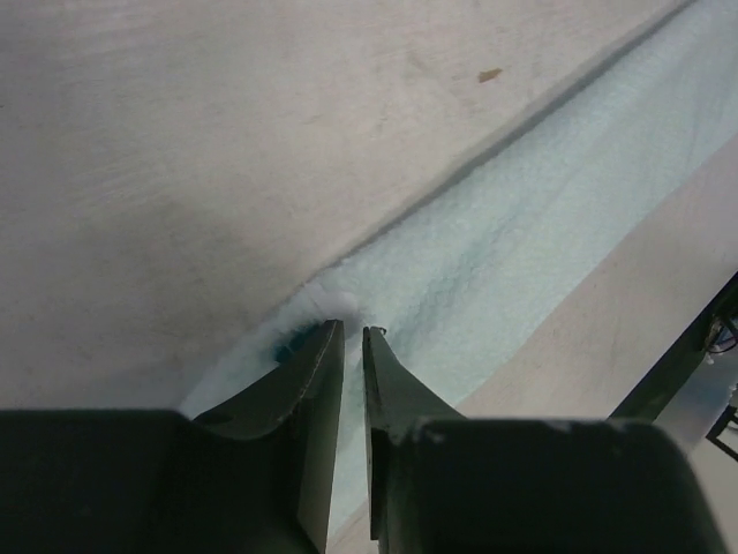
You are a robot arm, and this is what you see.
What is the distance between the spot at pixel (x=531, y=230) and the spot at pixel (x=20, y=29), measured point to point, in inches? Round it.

8 inches

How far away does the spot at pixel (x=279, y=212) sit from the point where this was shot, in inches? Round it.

5 inches

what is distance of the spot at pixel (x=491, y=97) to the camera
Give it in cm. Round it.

16 centimetres

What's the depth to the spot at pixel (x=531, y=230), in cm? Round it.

21 centimetres

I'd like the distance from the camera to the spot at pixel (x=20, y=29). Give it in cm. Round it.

8 centimetres

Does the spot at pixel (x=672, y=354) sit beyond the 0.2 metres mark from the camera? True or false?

True

